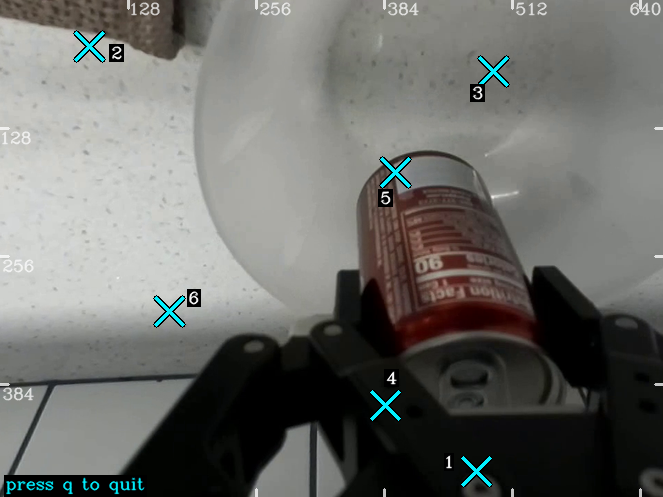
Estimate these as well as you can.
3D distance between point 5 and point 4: 11.3 centimeters
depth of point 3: 24.3 centimeters
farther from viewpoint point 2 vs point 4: point 2
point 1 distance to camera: 7.1 centimeters
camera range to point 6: 35.3 centimeters
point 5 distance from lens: 18.5 centimeters
